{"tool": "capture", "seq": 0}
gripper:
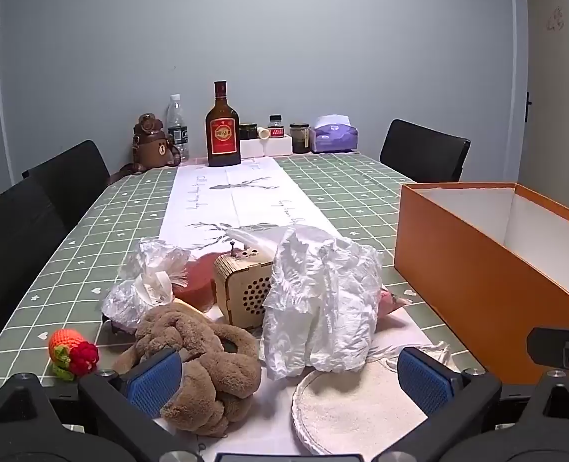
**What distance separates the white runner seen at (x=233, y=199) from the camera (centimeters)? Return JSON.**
{"result_cm": 76.7}

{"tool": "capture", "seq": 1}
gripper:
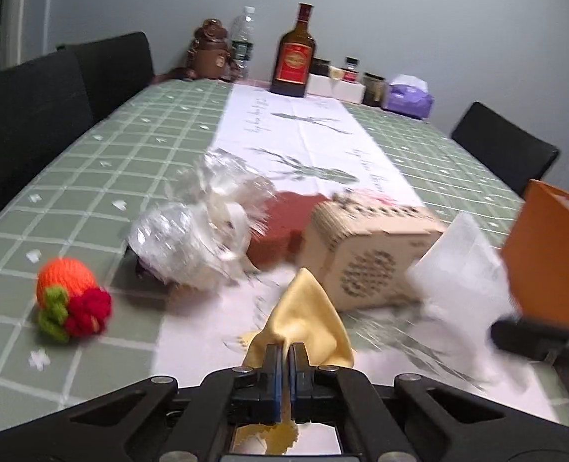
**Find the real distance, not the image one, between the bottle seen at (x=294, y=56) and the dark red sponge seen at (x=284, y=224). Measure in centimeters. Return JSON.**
{"result_cm": 71.8}

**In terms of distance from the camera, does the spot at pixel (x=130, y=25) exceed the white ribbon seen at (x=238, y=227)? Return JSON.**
{"result": true}

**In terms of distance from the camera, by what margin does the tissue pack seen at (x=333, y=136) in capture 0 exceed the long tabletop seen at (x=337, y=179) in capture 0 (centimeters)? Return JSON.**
{"result_cm": 29.2}

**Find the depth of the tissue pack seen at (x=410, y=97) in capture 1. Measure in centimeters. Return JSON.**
{"result_cm": 101.8}

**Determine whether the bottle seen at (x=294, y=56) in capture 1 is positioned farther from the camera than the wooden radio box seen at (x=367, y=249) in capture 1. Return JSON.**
{"result": true}

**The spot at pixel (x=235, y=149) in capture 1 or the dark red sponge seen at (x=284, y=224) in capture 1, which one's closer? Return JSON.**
{"result": "dark red sponge seen at (x=284, y=224) in capture 1"}

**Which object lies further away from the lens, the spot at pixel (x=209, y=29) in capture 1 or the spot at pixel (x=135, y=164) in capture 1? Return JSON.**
{"result": "spot at pixel (x=209, y=29) in capture 1"}

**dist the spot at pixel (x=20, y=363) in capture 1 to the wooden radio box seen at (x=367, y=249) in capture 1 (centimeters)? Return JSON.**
{"result_cm": 23.3}

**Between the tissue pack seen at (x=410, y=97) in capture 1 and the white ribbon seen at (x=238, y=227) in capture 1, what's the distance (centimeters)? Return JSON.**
{"result_cm": 96.4}

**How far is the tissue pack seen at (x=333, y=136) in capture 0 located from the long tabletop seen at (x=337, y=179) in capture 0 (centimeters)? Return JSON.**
{"result_cm": 34.7}

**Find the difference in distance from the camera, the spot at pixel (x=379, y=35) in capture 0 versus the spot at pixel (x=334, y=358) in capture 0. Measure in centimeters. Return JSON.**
{"result_cm": 89.1}

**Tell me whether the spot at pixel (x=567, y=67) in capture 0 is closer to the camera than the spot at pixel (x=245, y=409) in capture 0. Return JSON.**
{"result": false}

